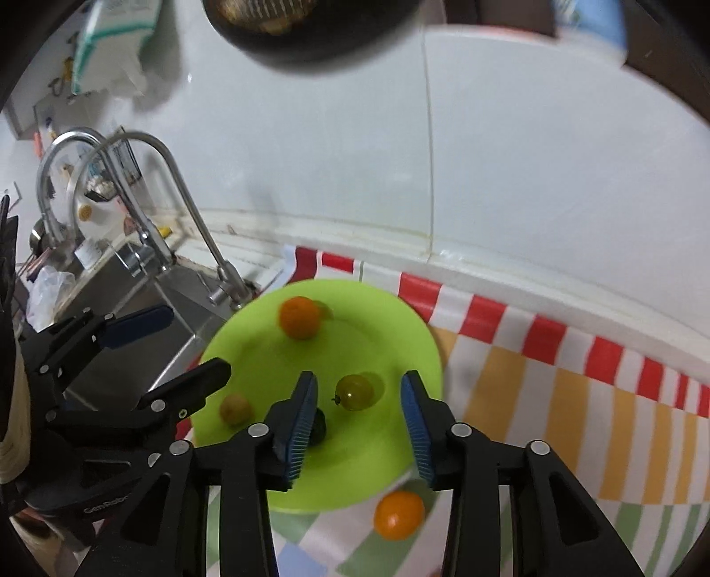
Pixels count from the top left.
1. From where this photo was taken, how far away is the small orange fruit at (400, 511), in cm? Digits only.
12.7
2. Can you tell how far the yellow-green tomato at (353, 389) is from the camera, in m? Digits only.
0.188
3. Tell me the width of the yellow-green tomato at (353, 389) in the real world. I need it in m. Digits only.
0.028
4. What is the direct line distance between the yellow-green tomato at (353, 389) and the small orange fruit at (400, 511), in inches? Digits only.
3.6
